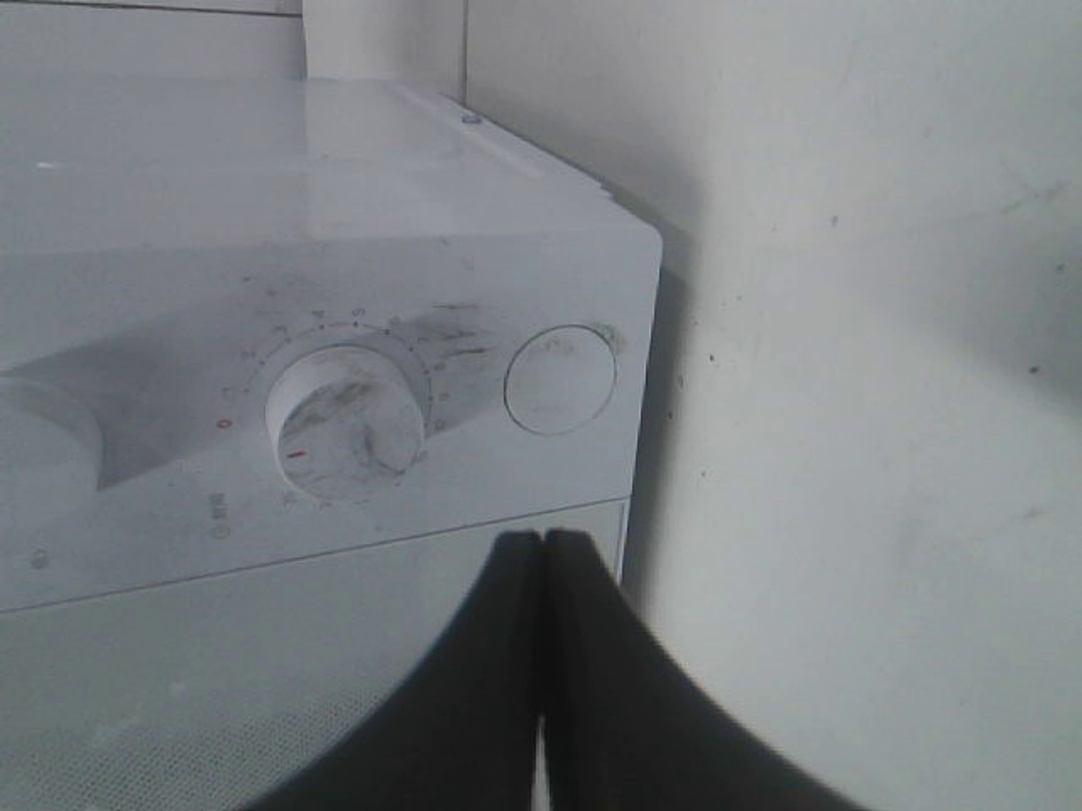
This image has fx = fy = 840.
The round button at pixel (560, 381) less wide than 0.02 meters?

Nope.

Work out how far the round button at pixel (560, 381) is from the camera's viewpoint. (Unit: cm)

About 24.5 centimeters.

